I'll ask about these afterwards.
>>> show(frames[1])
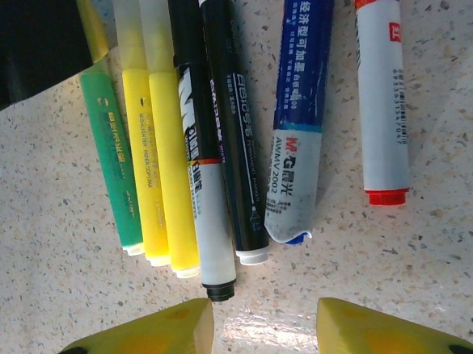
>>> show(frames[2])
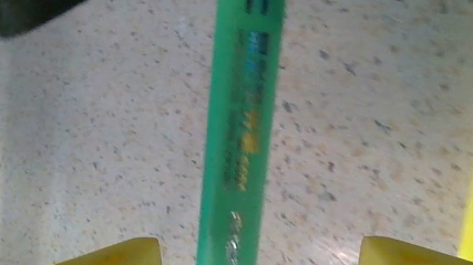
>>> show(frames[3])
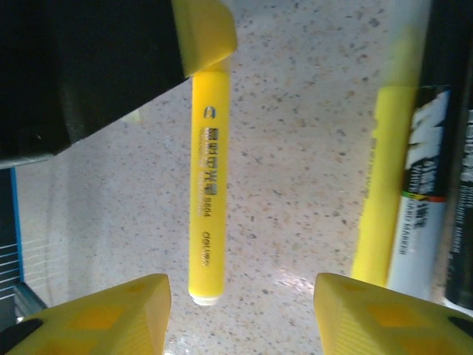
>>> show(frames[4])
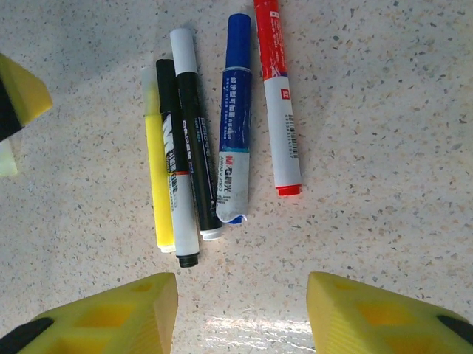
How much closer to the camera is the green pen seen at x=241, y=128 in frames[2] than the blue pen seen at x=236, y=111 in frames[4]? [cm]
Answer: 7.8 centimetres
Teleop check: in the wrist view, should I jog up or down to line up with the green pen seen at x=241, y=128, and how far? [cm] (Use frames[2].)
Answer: up 2.4 centimetres
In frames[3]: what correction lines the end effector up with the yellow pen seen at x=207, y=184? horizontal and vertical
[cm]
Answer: left 1.4 centimetres and up 1.7 centimetres
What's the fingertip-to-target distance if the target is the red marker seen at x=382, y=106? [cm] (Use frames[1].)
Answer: around 7.9 centimetres
